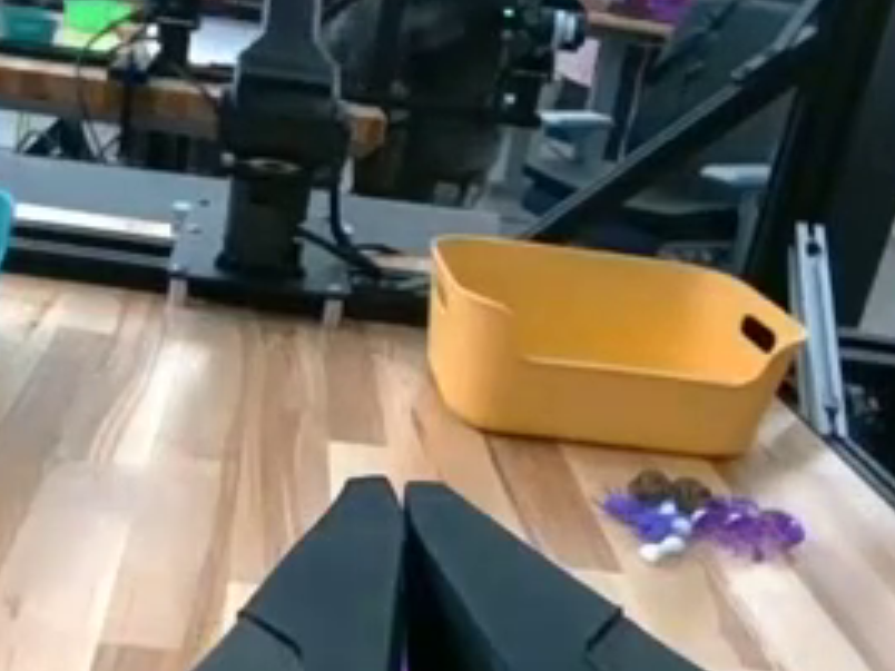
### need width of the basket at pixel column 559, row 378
It measures about 0.201 m.

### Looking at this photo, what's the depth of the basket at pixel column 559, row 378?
0.598 m.

